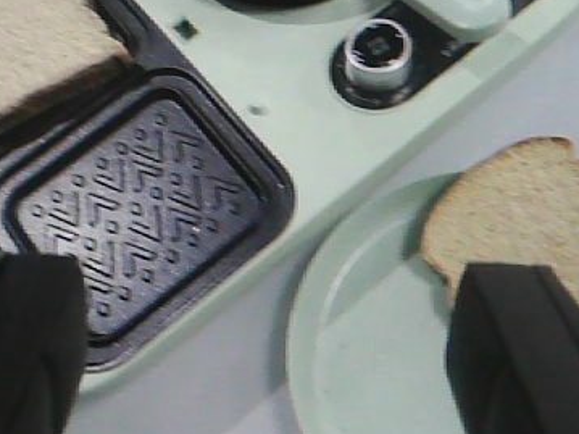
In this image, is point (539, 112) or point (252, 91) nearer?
point (252, 91)

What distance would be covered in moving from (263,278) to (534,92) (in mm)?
186

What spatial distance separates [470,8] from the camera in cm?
35.5

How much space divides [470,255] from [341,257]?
66 mm

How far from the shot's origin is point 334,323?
414 millimetres

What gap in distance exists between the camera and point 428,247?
40.0 cm

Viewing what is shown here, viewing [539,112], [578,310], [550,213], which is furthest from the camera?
[539,112]

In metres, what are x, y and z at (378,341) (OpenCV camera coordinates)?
(0.045, 0.062, 0.409)

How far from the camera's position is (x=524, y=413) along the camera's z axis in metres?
0.086

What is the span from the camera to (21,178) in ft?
1.337

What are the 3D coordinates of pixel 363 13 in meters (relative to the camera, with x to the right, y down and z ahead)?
(0.039, -0.107, 0.411)

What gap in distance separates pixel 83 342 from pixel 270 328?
31.4 centimetres

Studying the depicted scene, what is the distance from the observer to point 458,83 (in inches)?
15.42

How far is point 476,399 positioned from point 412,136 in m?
0.292

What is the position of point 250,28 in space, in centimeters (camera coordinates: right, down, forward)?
(-2.1, -10.1, 41.8)

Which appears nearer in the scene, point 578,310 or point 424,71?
point 578,310

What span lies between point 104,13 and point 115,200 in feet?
0.373

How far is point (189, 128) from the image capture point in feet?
1.331

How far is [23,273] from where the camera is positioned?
10.6 centimetres

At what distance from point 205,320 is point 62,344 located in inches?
11.28

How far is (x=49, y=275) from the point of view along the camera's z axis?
106 millimetres

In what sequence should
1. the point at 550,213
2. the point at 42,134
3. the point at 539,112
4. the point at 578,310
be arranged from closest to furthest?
the point at 578,310
the point at 550,213
the point at 42,134
the point at 539,112

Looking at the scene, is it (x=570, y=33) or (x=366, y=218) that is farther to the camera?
(x=570, y=33)
